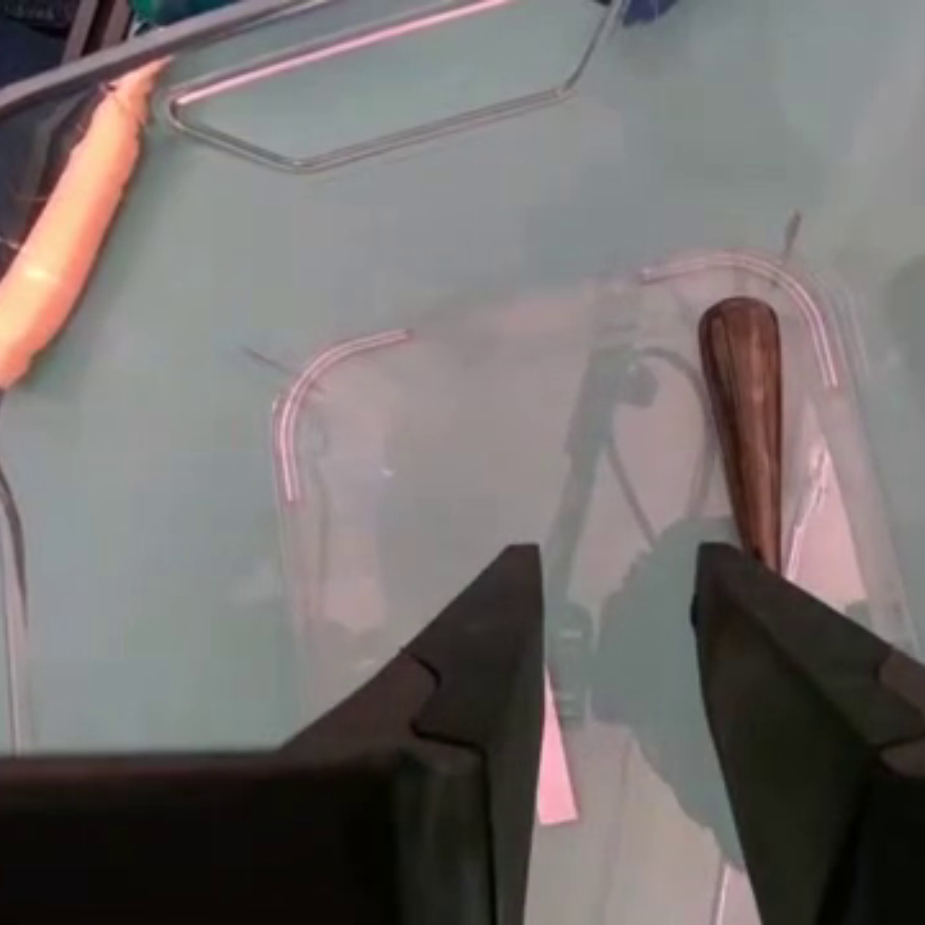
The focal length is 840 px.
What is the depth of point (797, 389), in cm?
20.3
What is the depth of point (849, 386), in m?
0.20
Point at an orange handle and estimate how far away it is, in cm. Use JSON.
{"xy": [65, 235], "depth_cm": 23.6}
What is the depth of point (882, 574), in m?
0.19
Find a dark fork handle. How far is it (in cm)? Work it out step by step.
Pixel: (746, 425)
Edge pixels: (717, 437), (781, 432)
Span in the image = sqrt((781 - 717)^2 + (437 - 432)^2) = 64 px
Real span: about 1.5 cm
Depth = focal length * real span / span in the image = 840 * 1.5 / 64 = 19.7 cm
